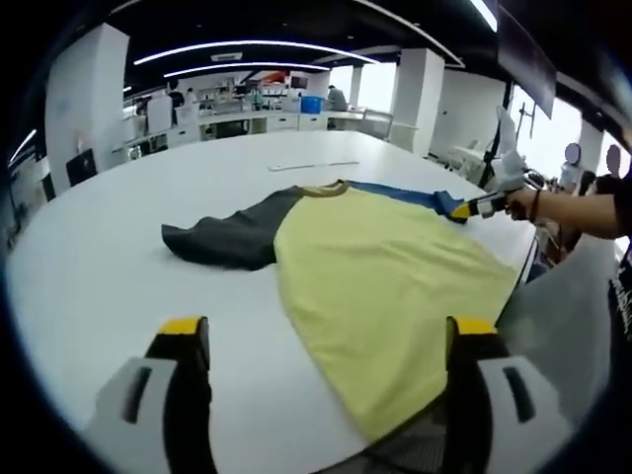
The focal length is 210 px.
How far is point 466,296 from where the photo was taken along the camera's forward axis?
0.230 metres

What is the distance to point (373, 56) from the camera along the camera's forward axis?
403.9 centimetres

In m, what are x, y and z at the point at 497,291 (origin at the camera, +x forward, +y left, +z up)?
(0.235, -0.272, -0.093)

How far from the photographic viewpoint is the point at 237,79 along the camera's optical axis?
4.612m

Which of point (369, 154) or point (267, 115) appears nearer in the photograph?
point (369, 154)

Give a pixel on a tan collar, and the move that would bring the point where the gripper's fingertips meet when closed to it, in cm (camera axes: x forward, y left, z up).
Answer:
[323, 191], offset (30.9, 0.1, 13.8)

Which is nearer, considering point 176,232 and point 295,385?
point 295,385

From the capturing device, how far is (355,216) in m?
0.369

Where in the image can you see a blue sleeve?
[400, 194]

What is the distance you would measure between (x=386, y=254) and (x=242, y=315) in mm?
207

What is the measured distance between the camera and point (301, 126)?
7.711 ft

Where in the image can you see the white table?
(89, 257)

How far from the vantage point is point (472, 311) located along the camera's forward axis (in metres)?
0.210

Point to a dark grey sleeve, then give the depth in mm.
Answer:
(222,237), 261 mm

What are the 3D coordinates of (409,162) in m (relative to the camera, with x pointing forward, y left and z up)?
(0.768, -0.343, 0.286)

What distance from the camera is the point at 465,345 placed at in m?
0.065

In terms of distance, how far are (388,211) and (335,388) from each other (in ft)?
1.077

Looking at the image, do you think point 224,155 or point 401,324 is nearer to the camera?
point 401,324

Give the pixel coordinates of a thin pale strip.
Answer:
(316, 163)

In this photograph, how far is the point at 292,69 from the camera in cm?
513.7

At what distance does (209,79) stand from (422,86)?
573.0 cm
